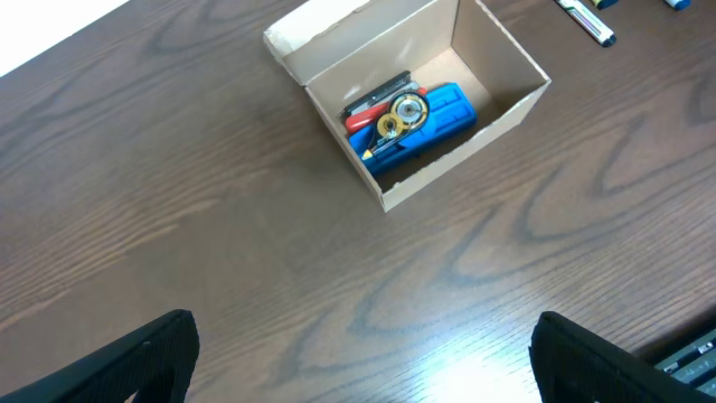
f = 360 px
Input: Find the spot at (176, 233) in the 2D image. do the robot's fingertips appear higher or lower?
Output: lower
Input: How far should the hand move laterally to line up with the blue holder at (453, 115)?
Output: 0.11 m to the right
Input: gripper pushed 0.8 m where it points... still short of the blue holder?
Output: nope
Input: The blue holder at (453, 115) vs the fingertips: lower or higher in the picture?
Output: higher
